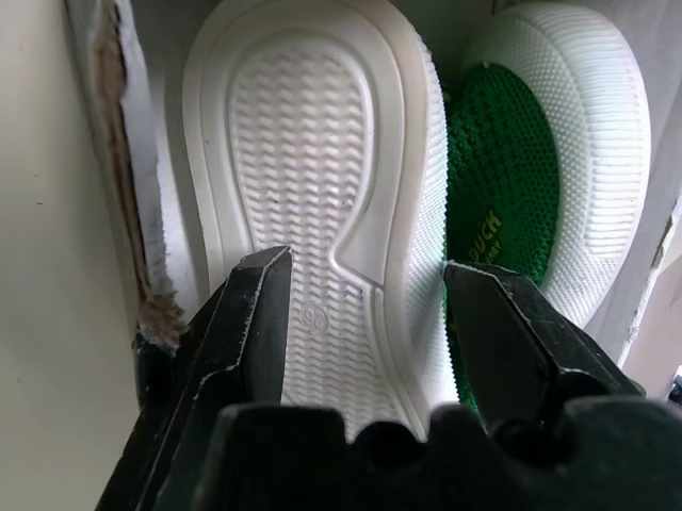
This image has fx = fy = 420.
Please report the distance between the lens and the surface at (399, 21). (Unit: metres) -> around 0.078 metres
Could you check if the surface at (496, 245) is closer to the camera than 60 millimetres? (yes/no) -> no
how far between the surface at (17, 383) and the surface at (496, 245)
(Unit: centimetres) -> around 13.1 centimetres
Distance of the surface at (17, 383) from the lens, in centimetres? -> around 10.8 centimetres
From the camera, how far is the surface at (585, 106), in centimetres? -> around 9.0 centimetres
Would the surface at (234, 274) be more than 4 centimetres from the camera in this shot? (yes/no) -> yes
